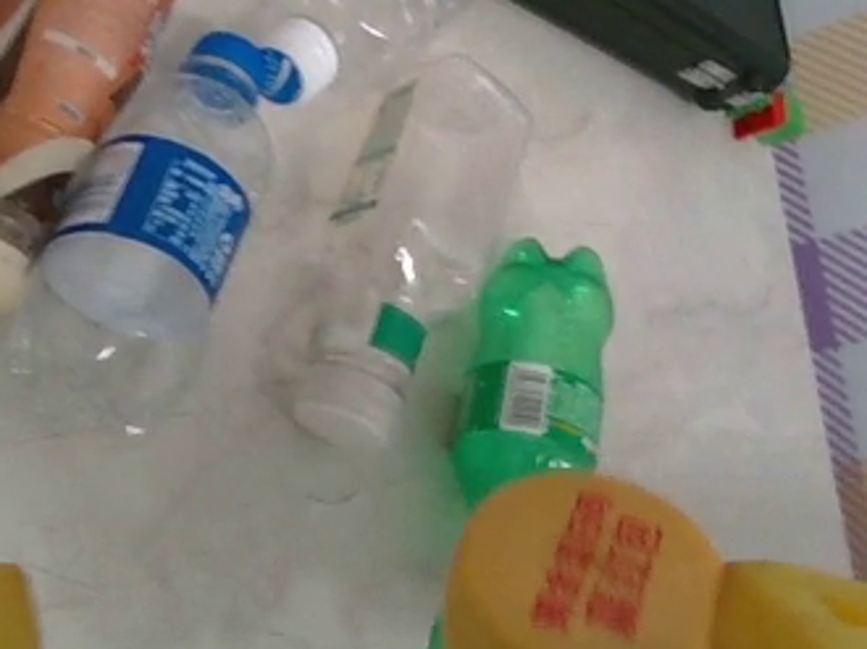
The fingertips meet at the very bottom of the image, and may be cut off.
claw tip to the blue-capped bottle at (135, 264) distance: 22.6 centimetres
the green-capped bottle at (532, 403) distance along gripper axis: 27.8 centimetres
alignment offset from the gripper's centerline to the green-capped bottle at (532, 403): right 6.8 centimetres and down 17.5 centimetres
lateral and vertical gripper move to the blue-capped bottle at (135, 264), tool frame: left 6.8 centimetres and down 7.2 centimetres
